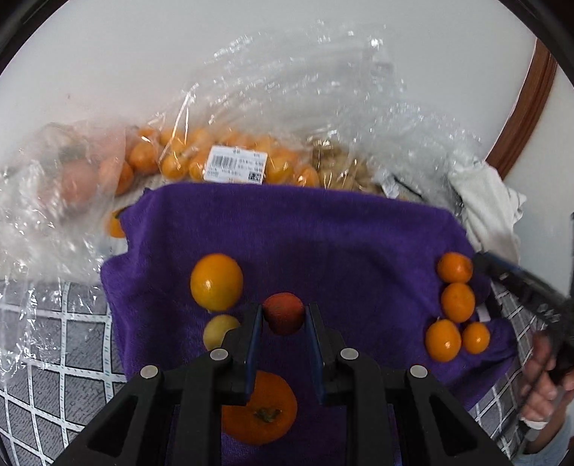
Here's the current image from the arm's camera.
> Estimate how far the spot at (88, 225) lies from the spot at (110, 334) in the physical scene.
3in
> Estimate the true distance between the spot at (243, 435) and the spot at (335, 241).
6in
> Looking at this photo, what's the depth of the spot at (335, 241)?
8in
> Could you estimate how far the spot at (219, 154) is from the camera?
8in
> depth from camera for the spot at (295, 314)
4in
